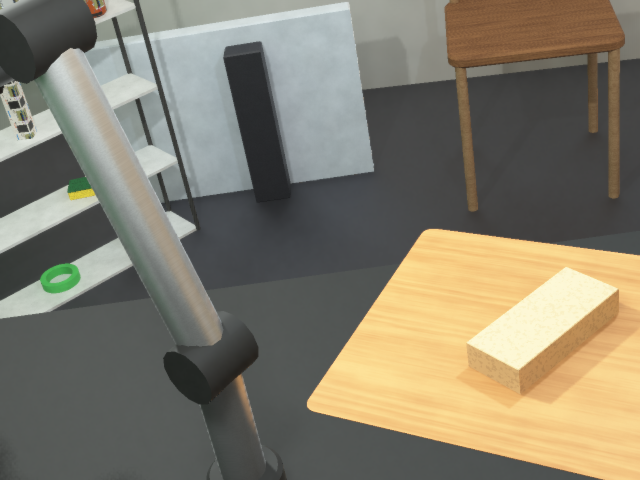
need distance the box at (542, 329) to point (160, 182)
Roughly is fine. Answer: 2.1 m.
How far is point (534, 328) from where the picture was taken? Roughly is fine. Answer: 1.0 m.
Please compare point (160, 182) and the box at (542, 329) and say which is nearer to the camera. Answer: The box at (542, 329).
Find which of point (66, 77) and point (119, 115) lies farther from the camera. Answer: Point (119, 115).
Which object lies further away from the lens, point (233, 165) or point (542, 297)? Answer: Point (233, 165).
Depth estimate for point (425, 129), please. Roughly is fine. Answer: 3.2 m.
